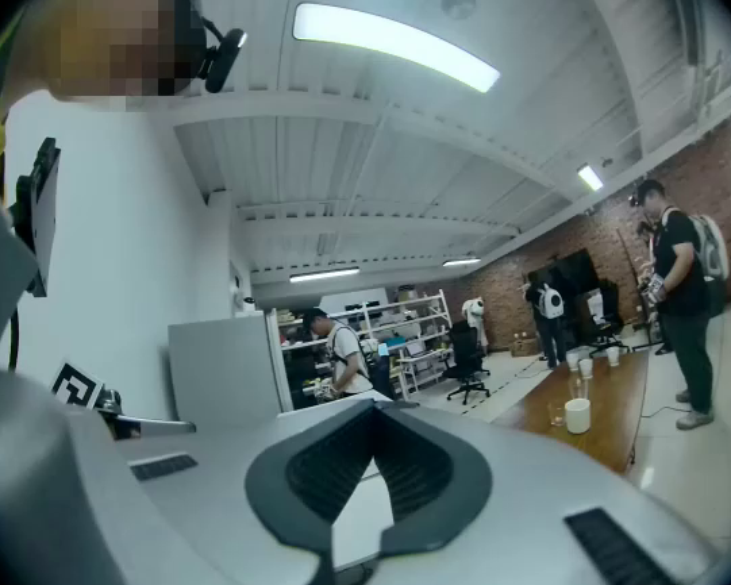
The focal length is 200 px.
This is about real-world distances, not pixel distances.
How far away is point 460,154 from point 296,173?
1.75m

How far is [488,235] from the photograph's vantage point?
4.03m

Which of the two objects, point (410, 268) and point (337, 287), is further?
point (410, 268)

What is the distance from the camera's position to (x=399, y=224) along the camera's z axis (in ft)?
9.59

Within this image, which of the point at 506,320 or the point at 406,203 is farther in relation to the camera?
the point at 506,320

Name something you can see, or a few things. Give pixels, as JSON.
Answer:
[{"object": "mug", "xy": [576, 415]}]

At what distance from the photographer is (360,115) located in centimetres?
117.4

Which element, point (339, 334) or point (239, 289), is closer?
point (339, 334)

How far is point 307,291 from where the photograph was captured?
405.8cm

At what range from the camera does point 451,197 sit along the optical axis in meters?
2.68

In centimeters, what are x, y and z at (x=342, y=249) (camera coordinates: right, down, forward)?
(-40.9, -76.7, 357.4)

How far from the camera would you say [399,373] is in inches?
107.36

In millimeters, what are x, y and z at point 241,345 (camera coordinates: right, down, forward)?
(-606, 251, 895)

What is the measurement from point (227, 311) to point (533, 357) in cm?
490.2

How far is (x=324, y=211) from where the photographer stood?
2484 mm

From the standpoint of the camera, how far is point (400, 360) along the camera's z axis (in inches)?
137.98

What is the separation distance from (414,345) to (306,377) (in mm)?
2057

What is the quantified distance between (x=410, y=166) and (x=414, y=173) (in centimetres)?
13.6
